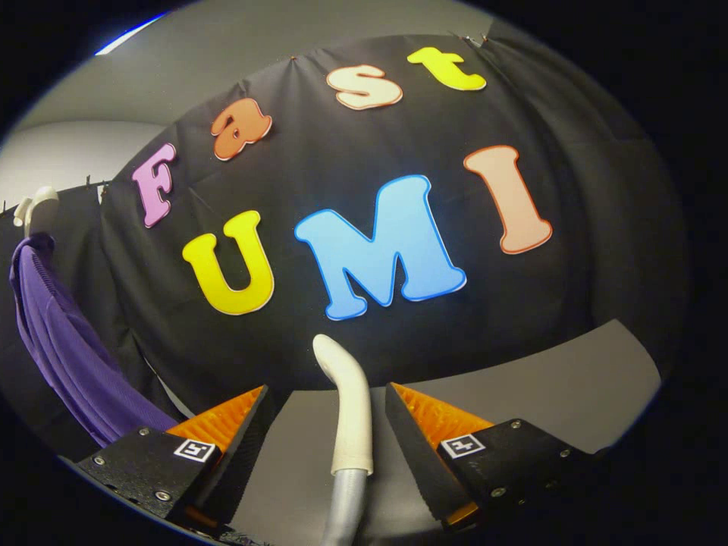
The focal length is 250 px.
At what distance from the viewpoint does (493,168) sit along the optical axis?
0.458m

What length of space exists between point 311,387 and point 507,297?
599 mm

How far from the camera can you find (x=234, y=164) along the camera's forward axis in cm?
60.4

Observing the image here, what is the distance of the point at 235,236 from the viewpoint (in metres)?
0.633

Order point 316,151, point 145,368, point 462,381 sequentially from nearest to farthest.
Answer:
point 462,381, point 316,151, point 145,368

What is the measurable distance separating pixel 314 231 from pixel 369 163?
23.4 cm

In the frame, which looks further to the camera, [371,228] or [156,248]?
[156,248]

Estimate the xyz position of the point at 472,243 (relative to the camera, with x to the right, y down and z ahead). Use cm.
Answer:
(24.0, -7.6, 51.1)

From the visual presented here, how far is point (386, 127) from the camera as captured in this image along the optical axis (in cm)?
50.1

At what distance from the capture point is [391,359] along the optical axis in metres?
0.596

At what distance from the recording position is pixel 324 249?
23.46 inches

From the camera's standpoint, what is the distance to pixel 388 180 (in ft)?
1.738

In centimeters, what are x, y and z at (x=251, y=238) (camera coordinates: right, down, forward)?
(-30.6, -11.2, 62.7)

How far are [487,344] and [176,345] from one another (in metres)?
0.974

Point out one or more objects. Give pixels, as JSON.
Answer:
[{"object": "purple garment", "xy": [60, 342]}, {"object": "garment steamer", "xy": [350, 409]}, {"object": "white hanger", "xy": [31, 206]}, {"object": "black cloth wall", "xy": [591, 288]}, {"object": "grey tabletop", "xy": [553, 379]}]

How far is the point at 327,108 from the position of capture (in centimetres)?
52.1

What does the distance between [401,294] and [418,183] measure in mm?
291
